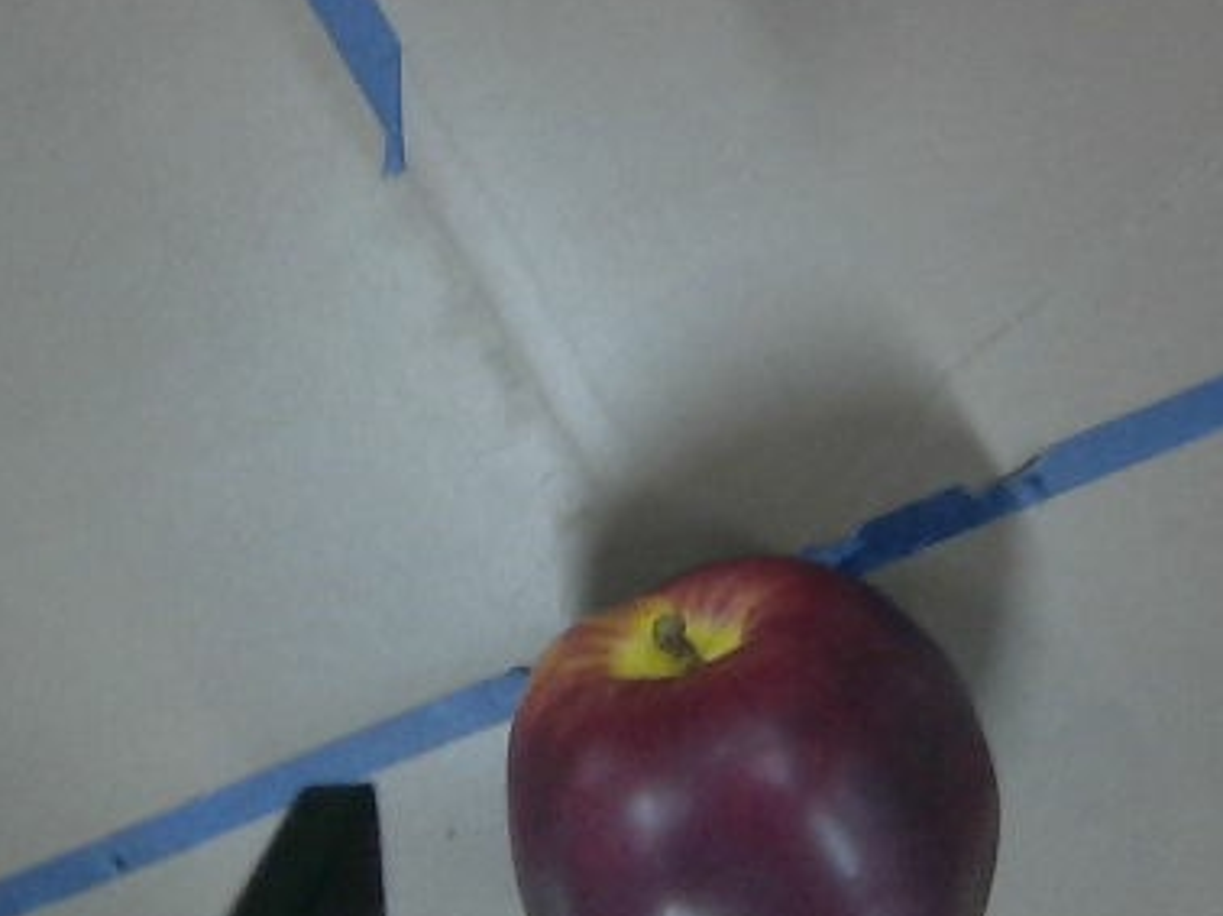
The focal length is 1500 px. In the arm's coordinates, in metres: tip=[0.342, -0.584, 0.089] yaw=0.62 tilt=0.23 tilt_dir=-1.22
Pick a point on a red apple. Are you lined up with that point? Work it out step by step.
Red apple: at (752, 765)
Spot straight below the gripper: (827, 439)
Offset right in the picture ≈ -0.011 m
Offset up in the picture ≈ -0.024 m
Picture right, in the arm's axes = (cos(yaw), sin(yaw)) = (cos(0.62), sin(0.62)) = (0.814, 0.581)
Picture up, in the arm's axes = (-sin(yaw), cos(yaw)) = (-0.581, 0.814)
Move = offset right · picture right + offset up · picture up = -0.011 · (0.814, 0.581) + (-0.024) · (-0.581, 0.814) = (0.005, -0.026) m
New position = tip + move = (0.342, -0.584) + (0.005, -0.026) = (0.347, -0.610) m
Distance to move = √(0.005² + (-0.026)²) = 0.026 m
Lined up (within 0.02 m)? 0.026 ≥ 0.02, so no
